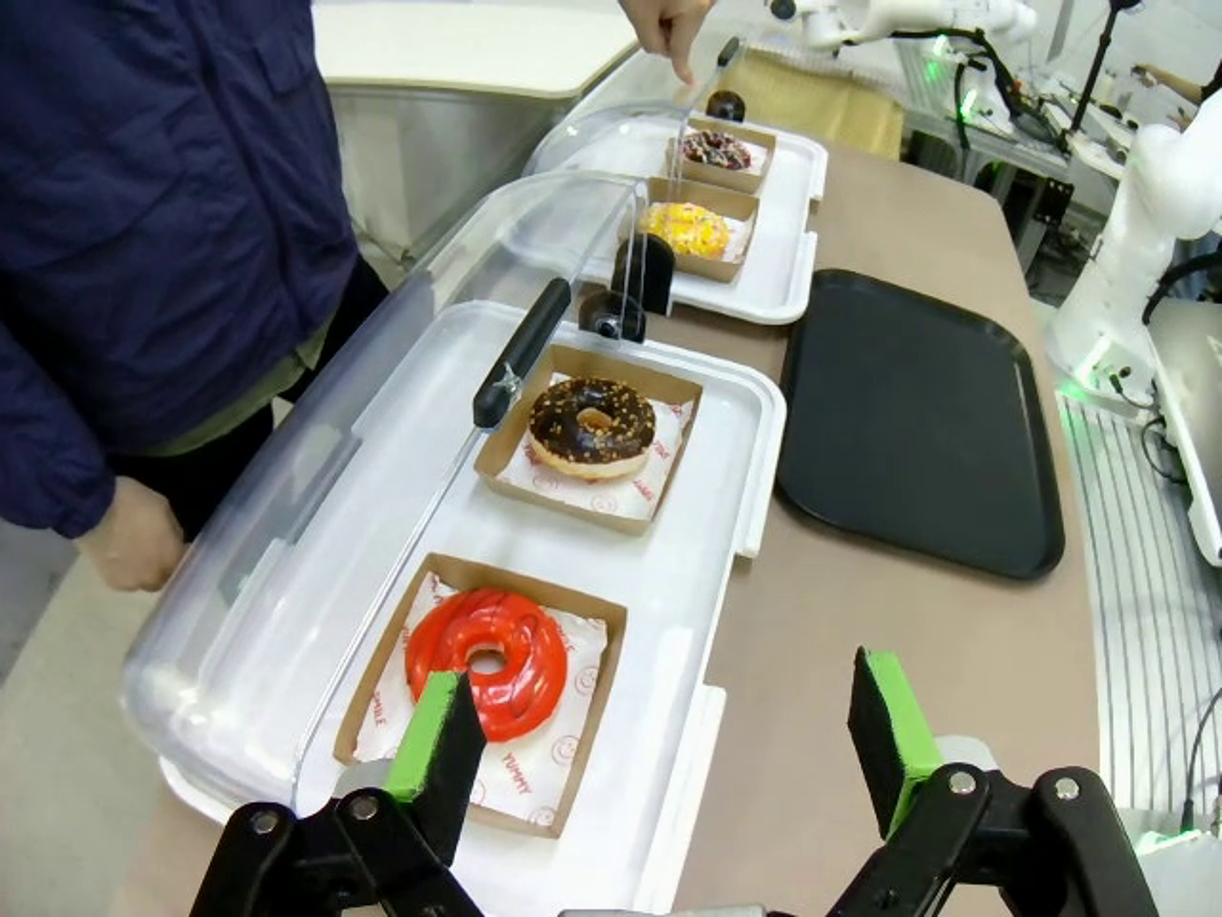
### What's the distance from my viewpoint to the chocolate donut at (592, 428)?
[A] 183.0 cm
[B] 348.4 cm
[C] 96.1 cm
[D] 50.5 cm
D

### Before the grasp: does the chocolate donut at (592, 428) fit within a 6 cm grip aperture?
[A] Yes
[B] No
B

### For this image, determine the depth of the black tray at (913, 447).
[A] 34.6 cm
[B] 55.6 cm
B

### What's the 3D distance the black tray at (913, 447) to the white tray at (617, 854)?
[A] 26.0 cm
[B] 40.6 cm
B

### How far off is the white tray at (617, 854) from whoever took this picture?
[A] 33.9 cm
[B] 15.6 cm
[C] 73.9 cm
A

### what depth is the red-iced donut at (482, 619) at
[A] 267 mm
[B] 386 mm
B

